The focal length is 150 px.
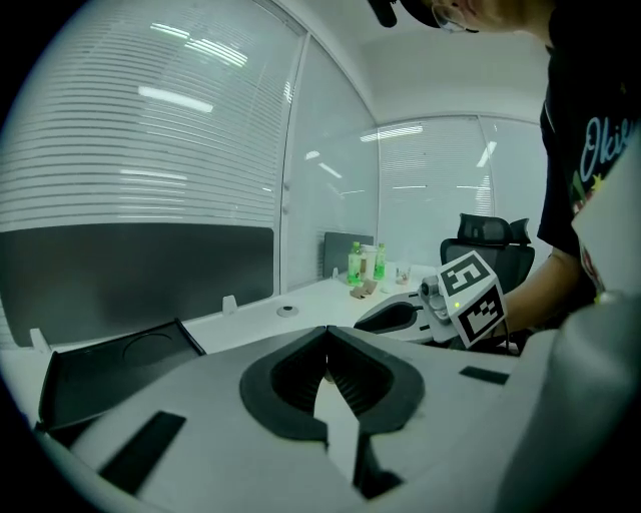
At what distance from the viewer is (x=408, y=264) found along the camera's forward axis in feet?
2.433

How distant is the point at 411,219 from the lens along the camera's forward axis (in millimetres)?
1393

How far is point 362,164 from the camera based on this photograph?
3.686 ft

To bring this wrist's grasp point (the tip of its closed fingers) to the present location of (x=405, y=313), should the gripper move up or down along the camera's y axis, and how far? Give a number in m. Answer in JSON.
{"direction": "down", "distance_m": 0.040}

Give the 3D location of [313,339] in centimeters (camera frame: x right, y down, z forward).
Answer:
(-0.6, 5.4, 8.6)

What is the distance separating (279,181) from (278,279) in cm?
36.6

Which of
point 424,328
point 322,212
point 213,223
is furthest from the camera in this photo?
point 322,212

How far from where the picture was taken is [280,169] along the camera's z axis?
52.0cm

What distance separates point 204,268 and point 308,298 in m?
0.366

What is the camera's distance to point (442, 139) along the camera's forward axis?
109.3 centimetres

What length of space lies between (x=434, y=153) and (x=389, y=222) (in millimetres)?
888

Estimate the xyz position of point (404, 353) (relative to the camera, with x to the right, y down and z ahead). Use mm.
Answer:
(41, 51, 63)

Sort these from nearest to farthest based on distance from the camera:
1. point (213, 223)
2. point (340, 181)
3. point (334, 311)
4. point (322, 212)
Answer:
point (213, 223), point (334, 311), point (322, 212), point (340, 181)

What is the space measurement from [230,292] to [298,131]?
68.3 centimetres

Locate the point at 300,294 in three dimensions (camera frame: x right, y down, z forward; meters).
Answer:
(-0.089, 0.170, 0.591)

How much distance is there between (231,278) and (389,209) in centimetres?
157.6

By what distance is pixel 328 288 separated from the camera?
0.673m

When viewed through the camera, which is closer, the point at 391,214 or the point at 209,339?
the point at 209,339

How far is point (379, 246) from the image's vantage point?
0.820 metres

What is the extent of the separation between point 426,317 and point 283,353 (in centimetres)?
18.1

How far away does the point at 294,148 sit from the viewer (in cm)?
55.3

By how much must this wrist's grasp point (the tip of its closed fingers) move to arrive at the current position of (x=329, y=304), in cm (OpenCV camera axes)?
(1.3, 13.1, 40.6)

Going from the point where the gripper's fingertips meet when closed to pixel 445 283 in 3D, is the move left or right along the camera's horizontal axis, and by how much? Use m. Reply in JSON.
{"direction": "right", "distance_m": 0.140}

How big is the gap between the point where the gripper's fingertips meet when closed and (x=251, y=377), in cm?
7.3

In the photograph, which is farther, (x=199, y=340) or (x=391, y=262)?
(x=391, y=262)

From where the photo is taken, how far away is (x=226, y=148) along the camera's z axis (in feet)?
1.152

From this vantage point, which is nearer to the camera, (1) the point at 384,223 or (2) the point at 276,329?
(2) the point at 276,329
